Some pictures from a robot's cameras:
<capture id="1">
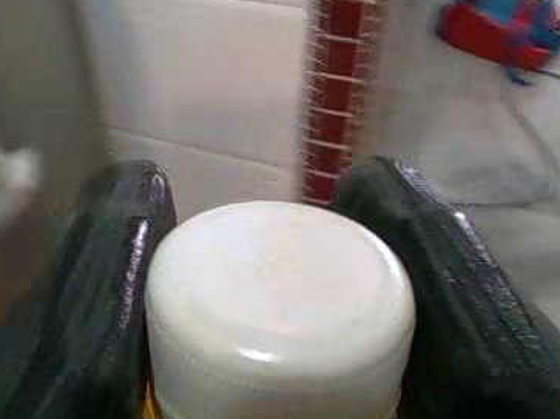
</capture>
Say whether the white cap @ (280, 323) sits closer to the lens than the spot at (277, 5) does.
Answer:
yes
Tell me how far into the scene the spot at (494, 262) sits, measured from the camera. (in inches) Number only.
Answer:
2.8
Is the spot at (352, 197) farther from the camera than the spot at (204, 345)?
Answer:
yes
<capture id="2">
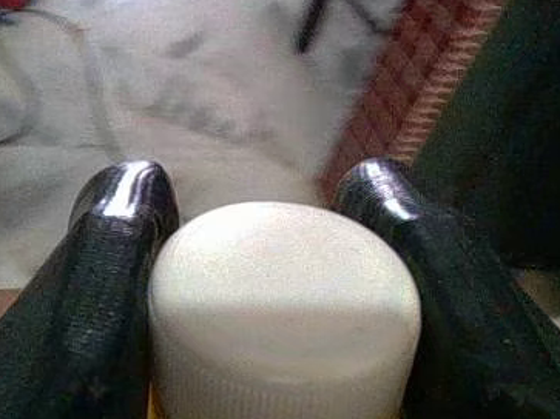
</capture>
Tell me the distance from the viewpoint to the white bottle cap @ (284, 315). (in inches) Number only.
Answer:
2.6
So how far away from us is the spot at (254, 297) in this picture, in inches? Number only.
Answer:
2.6
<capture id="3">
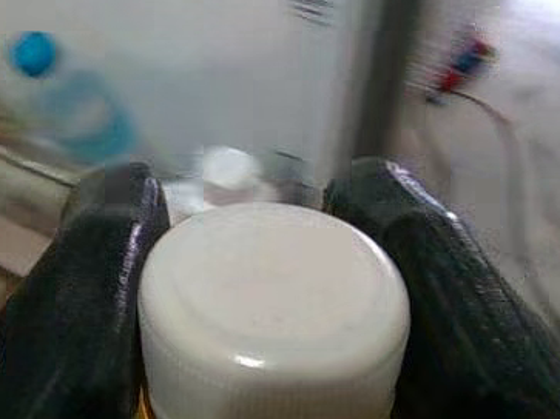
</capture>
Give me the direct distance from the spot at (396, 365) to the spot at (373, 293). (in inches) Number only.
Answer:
0.3
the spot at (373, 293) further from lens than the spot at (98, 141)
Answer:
no
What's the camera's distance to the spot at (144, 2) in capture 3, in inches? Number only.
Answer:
17.7
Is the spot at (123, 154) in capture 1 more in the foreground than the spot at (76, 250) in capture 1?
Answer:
no
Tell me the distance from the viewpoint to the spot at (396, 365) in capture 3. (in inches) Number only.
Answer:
2.6
